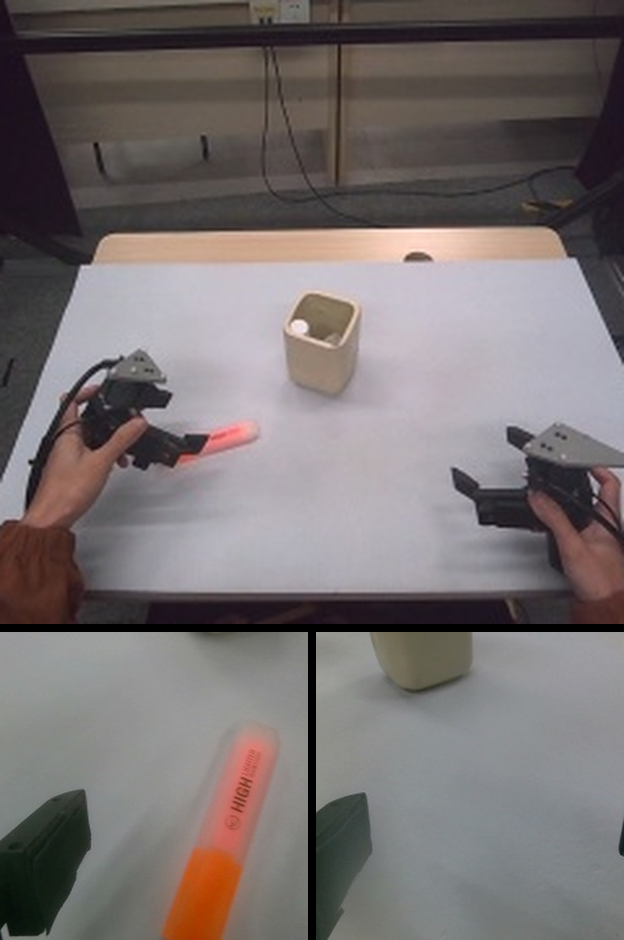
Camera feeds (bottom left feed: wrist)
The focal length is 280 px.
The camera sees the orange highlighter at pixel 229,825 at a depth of 5 in.
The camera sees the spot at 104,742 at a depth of 6 in.
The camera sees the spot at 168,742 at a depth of 6 in.
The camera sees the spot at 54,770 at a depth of 6 in.
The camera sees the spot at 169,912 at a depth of 5 in.
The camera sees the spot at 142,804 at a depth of 6 in.
